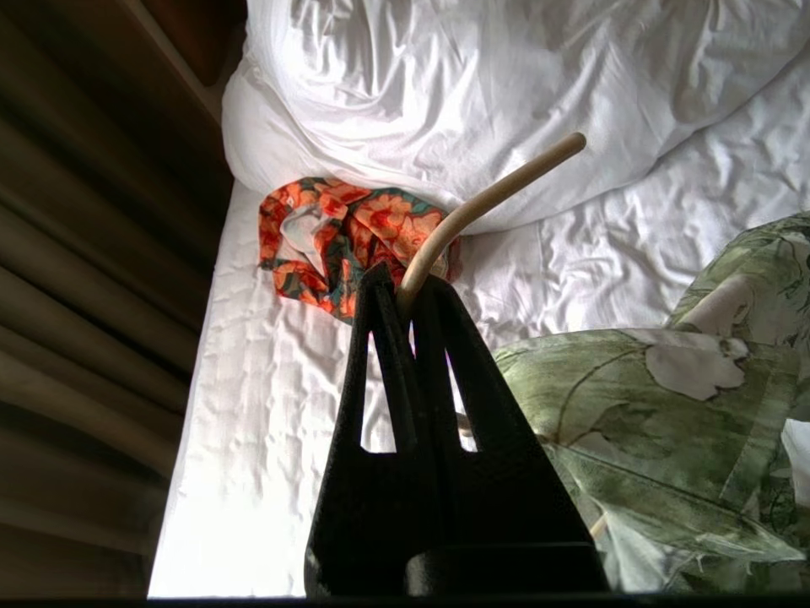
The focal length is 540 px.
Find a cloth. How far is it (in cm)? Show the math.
Position in the image: (340, 229)
Edges: (313, 305), (362, 188)
Apparent span = √((362 - 313)² + (305 - 188)²) = 127 px
Actual span ≈ 22.3 cm
Distance = focal length × actual span / apparent span = 540 × 22.3 / 127 = 94.8 cm
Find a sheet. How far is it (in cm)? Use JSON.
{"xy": [591, 268], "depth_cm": 77.5}
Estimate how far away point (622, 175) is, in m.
0.796
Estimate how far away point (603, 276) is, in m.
0.759
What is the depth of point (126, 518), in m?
1.635
